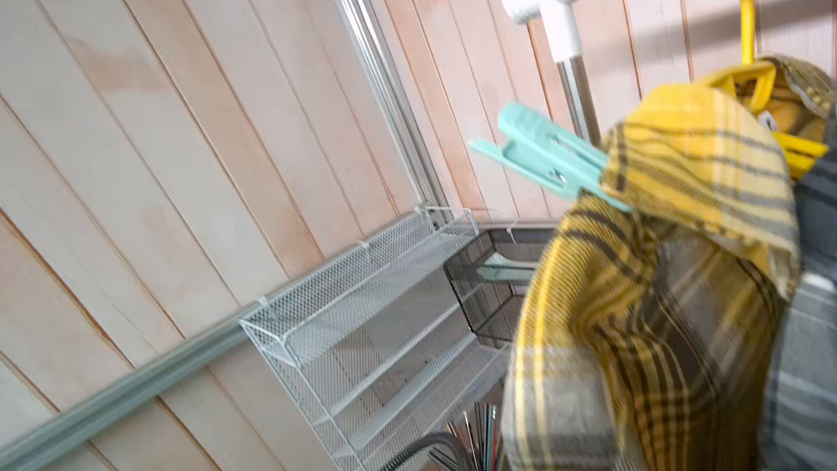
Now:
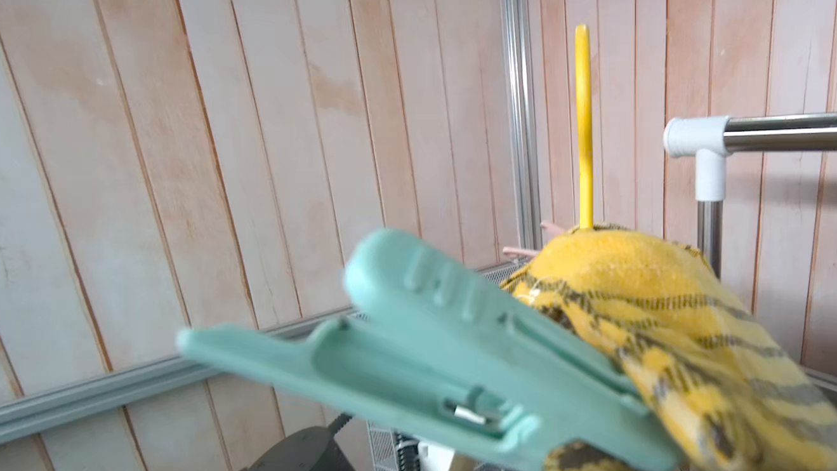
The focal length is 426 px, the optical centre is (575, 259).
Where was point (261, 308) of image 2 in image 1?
[127, 345]
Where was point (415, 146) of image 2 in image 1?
[252, 112]
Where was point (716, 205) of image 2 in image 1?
[576, 63]
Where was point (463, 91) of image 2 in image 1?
[290, 33]
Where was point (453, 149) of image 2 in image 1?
[301, 105]
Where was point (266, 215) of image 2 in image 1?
[87, 238]
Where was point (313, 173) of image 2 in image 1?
[131, 174]
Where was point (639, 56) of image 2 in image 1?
out of view
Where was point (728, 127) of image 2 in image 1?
out of view
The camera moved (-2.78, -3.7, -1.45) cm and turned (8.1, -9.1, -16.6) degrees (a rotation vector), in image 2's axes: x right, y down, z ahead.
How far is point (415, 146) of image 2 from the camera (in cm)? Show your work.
Match in image 1: (252, 112)
Lens distortion: small, but non-square pixels can throw off triangulation
Estimated depth ~ 69.8 cm
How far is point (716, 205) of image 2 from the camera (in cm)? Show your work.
Match in image 1: (576, 63)
Lens distortion: small, but non-square pixels can throw off triangulation
Estimated depth ~ 33.3 cm
